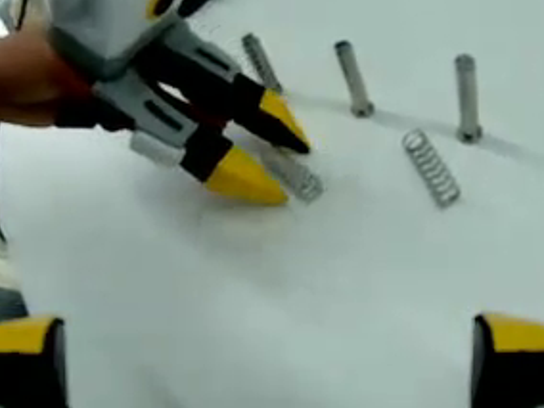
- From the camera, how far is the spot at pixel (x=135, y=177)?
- 33.3 cm
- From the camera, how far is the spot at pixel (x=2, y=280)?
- 160.1 cm
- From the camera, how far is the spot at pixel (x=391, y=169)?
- 23.7 cm
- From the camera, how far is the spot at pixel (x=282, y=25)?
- 40.0 cm
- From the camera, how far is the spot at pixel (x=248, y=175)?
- 23.4 cm
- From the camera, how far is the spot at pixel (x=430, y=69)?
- 27.3 cm
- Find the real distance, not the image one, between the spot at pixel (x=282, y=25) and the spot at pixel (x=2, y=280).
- 186.3 cm
